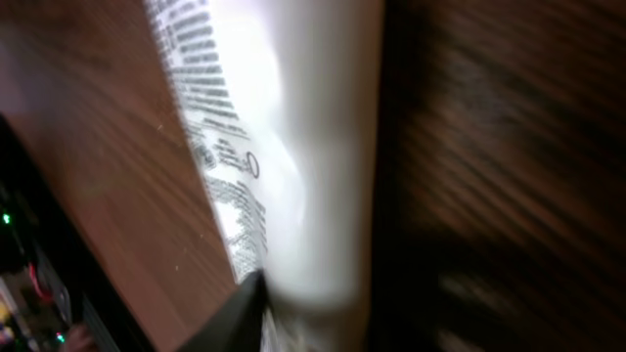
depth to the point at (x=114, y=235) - 9.1 inches
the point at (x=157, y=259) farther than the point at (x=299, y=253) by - 4.6 inches
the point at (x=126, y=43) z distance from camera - 5.8 inches
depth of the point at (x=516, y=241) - 2.8 inches
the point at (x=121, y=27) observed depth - 5.8 inches
